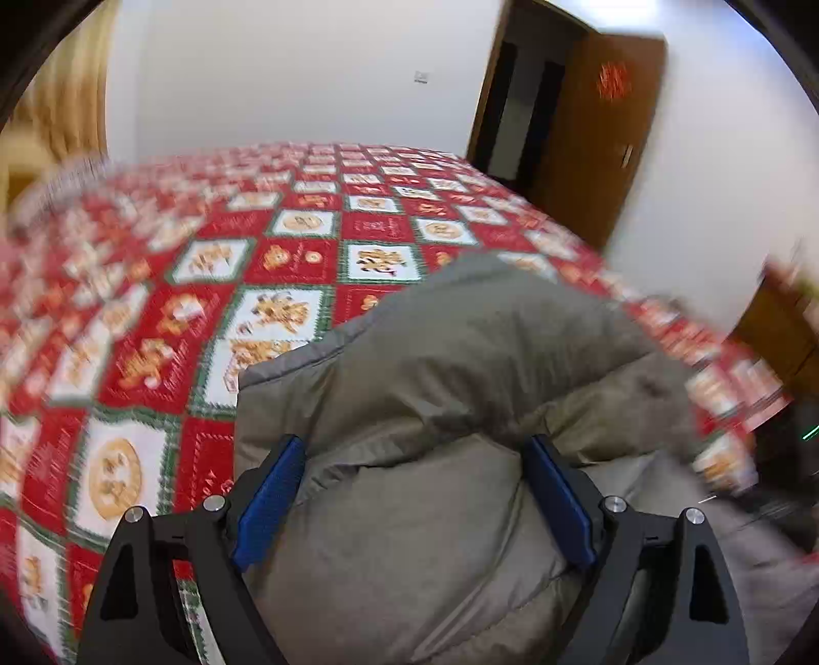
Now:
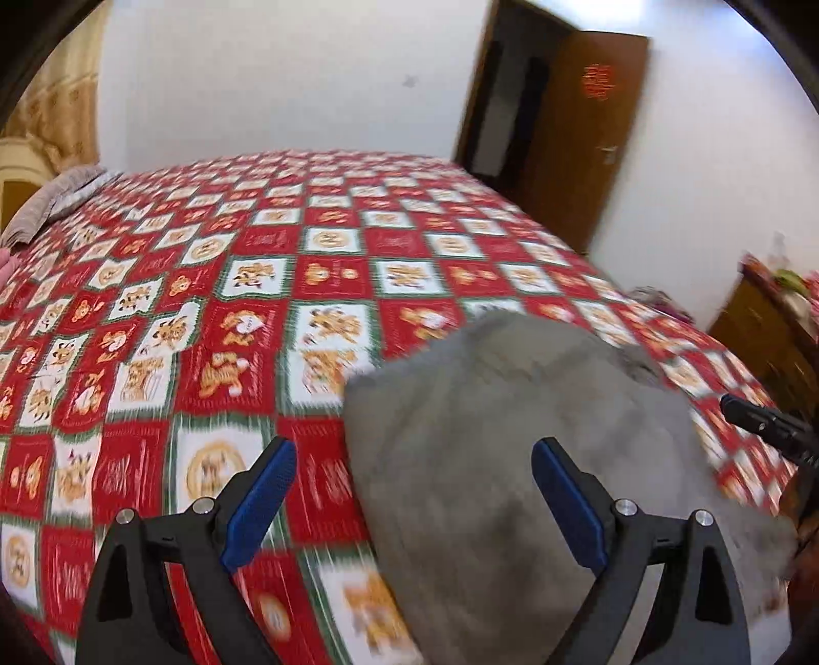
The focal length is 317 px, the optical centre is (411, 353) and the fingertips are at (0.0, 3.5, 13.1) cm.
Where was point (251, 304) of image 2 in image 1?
[198, 288]
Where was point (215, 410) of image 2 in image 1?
[127, 403]
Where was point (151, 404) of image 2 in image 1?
[78, 391]
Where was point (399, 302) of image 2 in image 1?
[362, 288]
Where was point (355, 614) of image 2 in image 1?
out of view
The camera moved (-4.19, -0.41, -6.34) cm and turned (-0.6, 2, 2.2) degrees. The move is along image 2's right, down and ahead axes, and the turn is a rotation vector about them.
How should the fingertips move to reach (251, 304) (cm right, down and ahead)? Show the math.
In image 1: (198, 288)
Lens distortion: too large to triangulate
Depth by eye ~ 29.3 cm
Right of the camera ~ -16.5 cm
Down from the camera ~ -5.0 cm
From the fingertips = (right, down, depth) - fingertips = (-16.5, -5.0, 29.3) - (0.0, 3.5, 13.1) = (-16.5, -8.5, 16.2) cm
If I closed now, would that point be between the fingertips? no
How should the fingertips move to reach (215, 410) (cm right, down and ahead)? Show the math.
In image 1: (127, 403)
Lens distortion: too large to triangulate
Depth by eye ~ 19.8 cm
Right of the camera ~ -14.5 cm
Down from the camera ~ 4.2 cm
From the fingertips = (right, down, depth) - fingertips = (-14.5, 4.2, 19.8) - (0.0, 3.5, 13.1) = (-14.5, 0.7, 6.7) cm
If I closed now, would that point be between the fingertips? no
